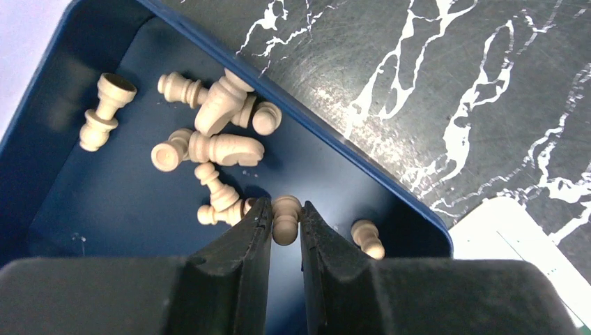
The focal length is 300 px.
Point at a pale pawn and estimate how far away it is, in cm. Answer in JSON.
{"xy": [224, 197], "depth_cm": 16.7}
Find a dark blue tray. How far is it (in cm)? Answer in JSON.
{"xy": [91, 204], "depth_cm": 18.1}
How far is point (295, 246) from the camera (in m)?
0.192
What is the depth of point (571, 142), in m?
0.177
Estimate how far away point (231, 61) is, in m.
0.110
